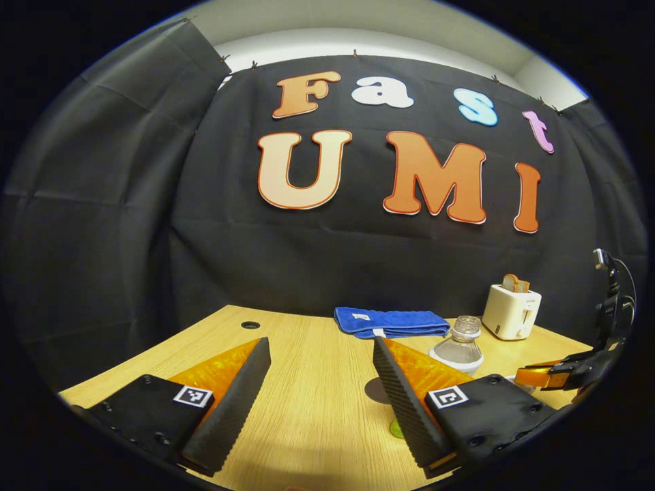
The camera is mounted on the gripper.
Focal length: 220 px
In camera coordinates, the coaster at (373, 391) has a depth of 31 centimetres.
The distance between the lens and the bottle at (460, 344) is 17 centimetres.
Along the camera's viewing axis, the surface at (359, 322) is 61 centimetres out.
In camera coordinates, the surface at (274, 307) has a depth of 67 centimetres.
